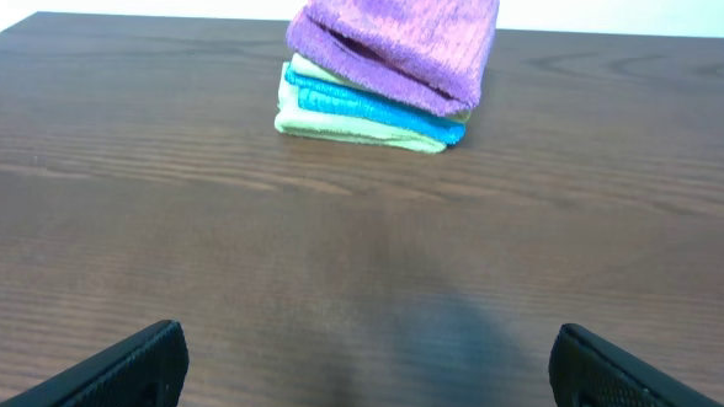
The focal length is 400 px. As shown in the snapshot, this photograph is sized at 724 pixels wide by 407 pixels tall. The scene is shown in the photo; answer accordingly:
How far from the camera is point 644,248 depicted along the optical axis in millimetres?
283

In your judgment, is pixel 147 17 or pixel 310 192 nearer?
pixel 310 192

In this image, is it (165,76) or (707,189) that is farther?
(165,76)

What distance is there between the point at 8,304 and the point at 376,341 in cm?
23.4

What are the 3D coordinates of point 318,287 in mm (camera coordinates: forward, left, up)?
(262, 29, -55)

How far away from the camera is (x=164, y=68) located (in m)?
0.475

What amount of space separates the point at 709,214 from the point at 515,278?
0.584 feet

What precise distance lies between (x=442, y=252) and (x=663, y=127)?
0.285 meters

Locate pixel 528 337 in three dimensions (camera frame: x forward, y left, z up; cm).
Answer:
(23.7, -9.9, -8.0)

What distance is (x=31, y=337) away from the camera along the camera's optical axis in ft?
0.781

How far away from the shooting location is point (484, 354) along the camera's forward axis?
230mm

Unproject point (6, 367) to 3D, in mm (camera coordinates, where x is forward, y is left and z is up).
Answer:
(226, 201, -93)

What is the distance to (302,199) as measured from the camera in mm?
319

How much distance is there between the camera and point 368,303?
0.832 ft

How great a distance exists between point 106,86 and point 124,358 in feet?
1.540

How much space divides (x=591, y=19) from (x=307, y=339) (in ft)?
1.906

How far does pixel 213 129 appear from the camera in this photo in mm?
386

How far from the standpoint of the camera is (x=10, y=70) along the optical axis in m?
0.469

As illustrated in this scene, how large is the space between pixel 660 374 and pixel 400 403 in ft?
0.545

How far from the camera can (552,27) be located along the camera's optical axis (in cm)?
56.1

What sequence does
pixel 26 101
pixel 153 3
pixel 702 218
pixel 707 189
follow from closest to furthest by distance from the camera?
1. pixel 702 218
2. pixel 707 189
3. pixel 26 101
4. pixel 153 3

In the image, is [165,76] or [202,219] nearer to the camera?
[202,219]

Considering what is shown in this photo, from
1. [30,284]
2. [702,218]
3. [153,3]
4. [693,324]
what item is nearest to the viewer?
[693,324]
